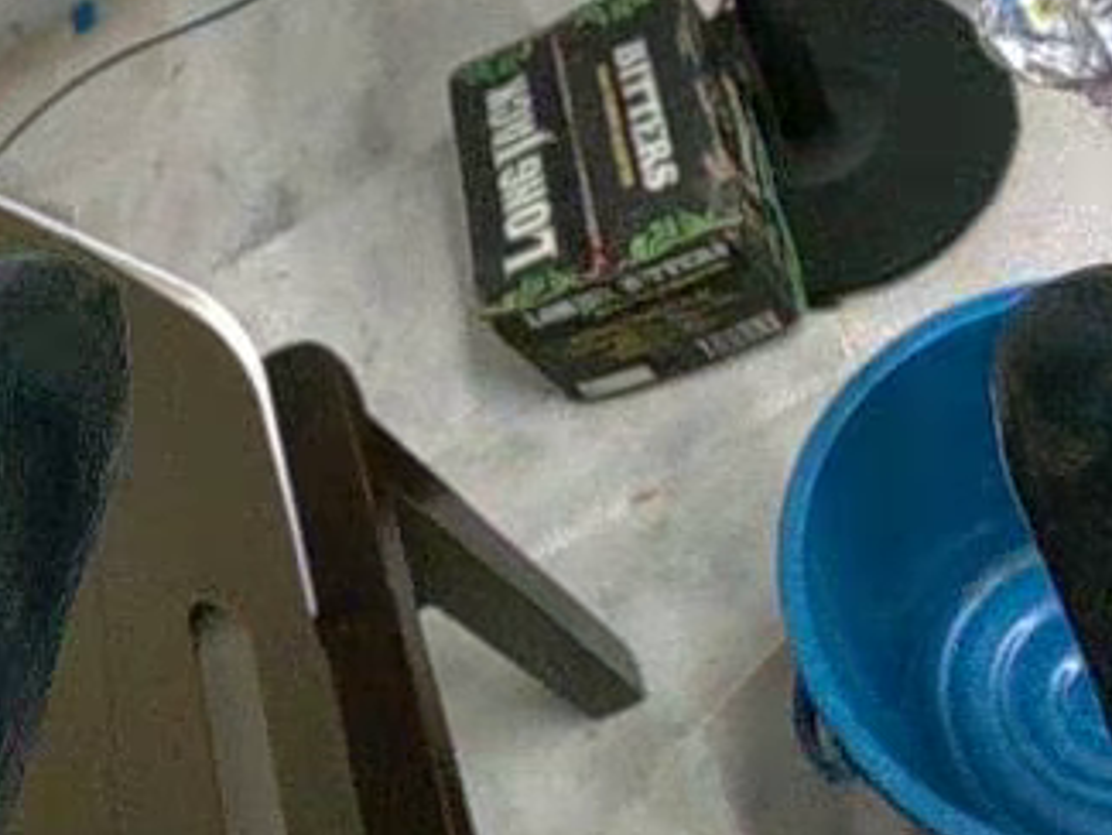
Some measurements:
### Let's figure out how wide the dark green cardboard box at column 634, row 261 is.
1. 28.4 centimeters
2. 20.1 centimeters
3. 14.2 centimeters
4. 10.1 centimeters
2

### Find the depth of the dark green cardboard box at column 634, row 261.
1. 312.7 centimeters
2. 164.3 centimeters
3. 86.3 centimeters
3

